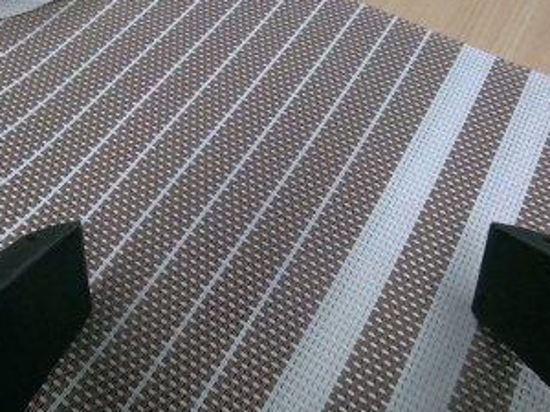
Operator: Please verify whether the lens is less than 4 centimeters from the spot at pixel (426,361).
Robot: No
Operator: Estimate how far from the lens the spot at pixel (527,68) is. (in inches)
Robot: 5.5 inches
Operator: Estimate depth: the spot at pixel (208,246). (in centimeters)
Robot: 10.4 centimeters
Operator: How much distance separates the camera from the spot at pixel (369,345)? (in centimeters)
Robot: 9.6 centimeters
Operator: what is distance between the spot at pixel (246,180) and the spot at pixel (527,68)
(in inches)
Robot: 4.1 inches
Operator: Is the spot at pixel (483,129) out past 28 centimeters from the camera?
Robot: No
